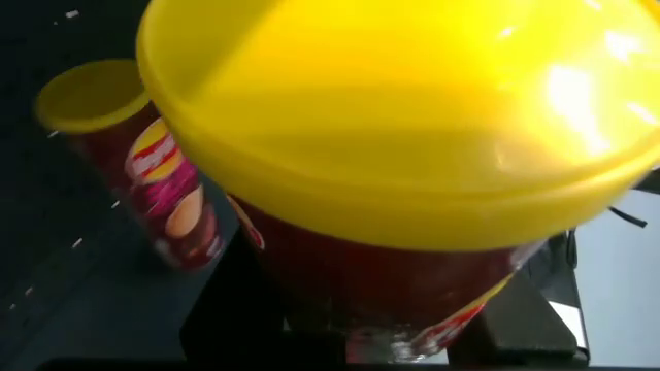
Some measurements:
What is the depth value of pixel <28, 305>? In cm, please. 30.2
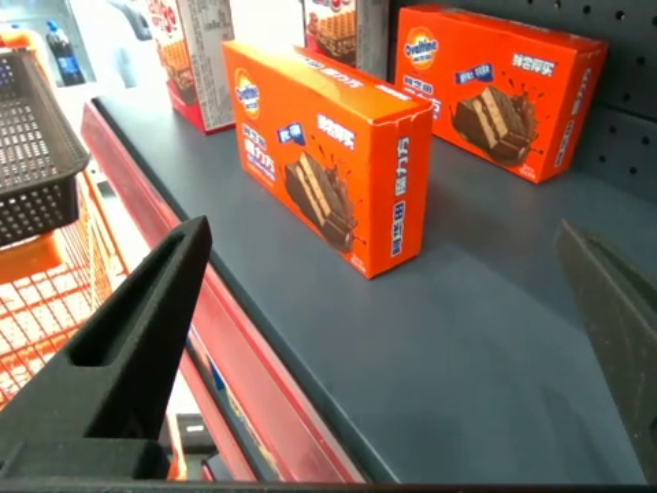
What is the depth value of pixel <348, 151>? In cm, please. 23.8
